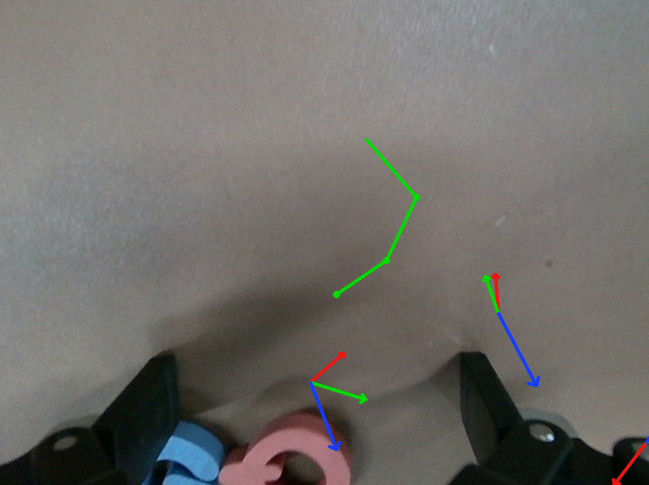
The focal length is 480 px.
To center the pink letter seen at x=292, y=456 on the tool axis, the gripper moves 7 mm to the left and 21 mm down.
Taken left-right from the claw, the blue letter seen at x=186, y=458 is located 38 mm to the left.
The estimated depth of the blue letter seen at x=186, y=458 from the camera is 141 mm.
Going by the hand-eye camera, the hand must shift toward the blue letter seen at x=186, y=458 down.
